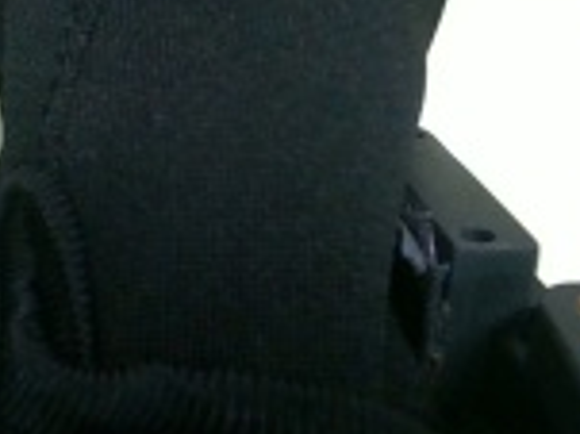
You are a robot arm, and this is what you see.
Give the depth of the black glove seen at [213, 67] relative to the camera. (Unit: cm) 7.5 centimetres
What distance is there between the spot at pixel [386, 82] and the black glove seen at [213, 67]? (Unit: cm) 1.7 centimetres
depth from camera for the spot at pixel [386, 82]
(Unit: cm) 8.1 centimetres
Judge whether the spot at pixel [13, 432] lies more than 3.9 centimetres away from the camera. yes
